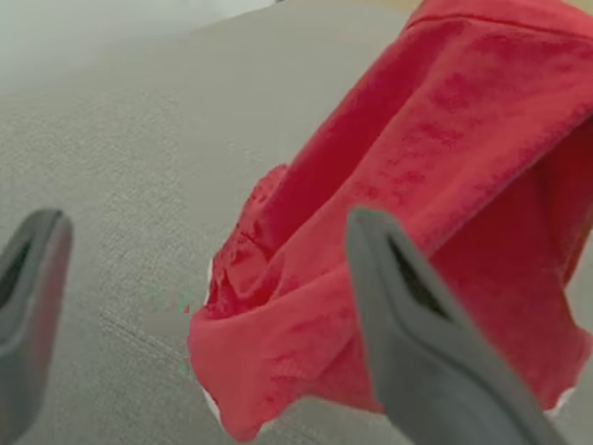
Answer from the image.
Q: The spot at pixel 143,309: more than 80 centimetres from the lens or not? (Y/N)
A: N
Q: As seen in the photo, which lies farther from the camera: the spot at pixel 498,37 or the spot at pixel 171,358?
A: the spot at pixel 171,358
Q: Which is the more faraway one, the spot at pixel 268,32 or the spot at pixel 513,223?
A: the spot at pixel 268,32
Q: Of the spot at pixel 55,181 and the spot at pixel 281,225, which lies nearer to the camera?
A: the spot at pixel 281,225
